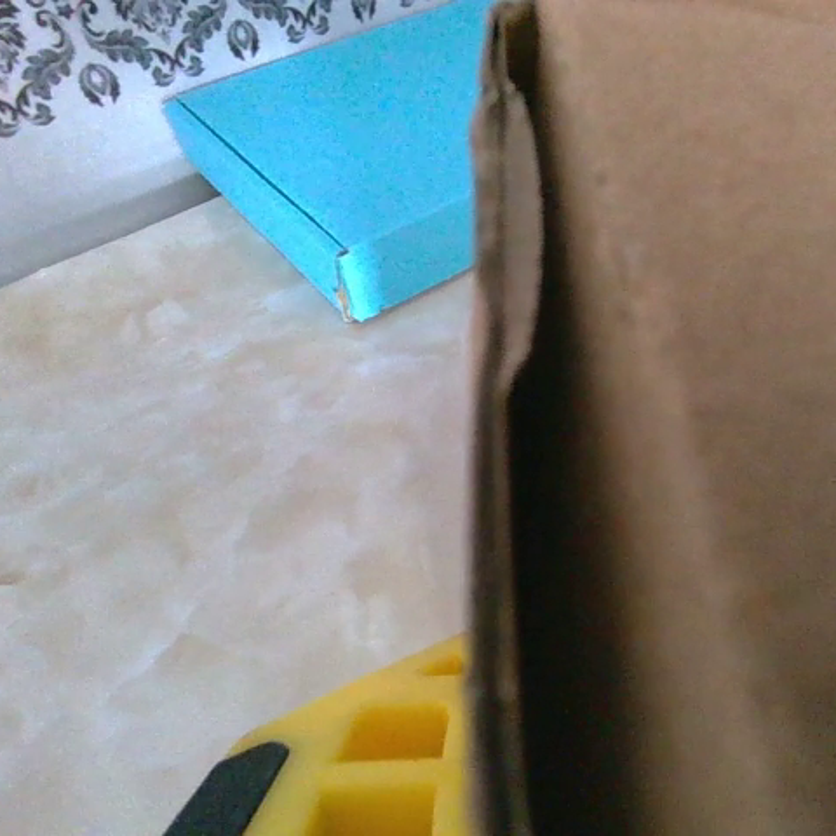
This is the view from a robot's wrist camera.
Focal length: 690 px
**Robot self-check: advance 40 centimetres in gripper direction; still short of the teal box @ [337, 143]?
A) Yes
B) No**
B

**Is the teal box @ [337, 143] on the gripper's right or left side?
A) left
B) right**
A

